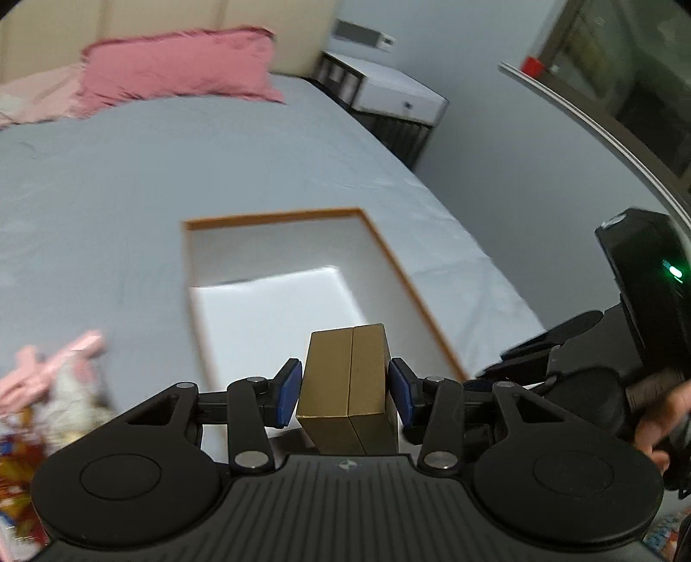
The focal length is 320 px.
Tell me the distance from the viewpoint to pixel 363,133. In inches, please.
32.8 inches

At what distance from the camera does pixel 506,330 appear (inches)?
19.9 inches

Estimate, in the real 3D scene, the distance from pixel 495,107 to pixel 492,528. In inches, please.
54.1 inches

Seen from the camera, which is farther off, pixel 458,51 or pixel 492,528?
pixel 458,51

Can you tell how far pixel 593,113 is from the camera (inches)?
31.2 inches

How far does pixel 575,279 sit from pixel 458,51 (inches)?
42.0 inches

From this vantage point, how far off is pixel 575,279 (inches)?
39.0 inches

